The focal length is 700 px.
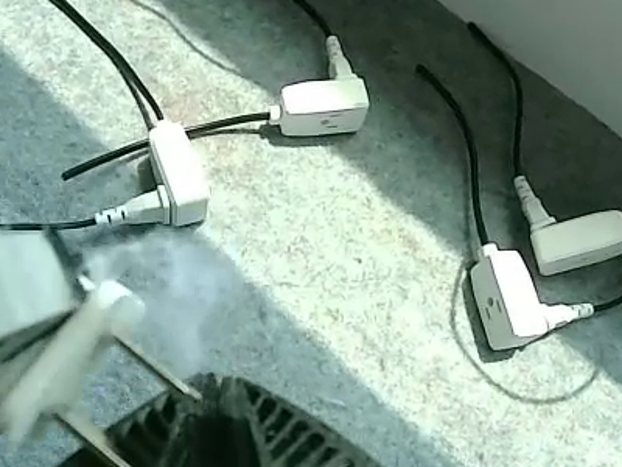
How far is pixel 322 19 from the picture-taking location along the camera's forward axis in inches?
17.91

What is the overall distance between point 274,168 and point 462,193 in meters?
0.115

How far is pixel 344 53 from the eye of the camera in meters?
0.451

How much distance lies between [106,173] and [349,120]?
14.1cm

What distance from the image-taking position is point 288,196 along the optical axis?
402 millimetres

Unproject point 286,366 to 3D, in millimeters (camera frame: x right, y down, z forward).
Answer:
(-13, 69, 362)

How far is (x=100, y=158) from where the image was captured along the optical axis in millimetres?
382

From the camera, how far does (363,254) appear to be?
15.63 inches

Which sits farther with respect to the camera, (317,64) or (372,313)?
(317,64)

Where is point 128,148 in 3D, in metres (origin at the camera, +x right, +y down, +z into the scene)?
(-0.102, -0.047, 0.387)

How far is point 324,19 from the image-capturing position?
1.504 ft

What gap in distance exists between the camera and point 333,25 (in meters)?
0.458

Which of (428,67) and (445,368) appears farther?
(428,67)

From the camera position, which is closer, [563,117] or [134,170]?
[134,170]

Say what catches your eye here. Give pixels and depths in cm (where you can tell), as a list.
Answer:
- plug (56, 365)
- wall (568, 0): 42.1 cm
- carpet (412, 405): 36.8 cm

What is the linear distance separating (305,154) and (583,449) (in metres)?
0.221

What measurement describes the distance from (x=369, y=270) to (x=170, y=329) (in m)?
0.115

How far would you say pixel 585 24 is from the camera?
1.395 ft
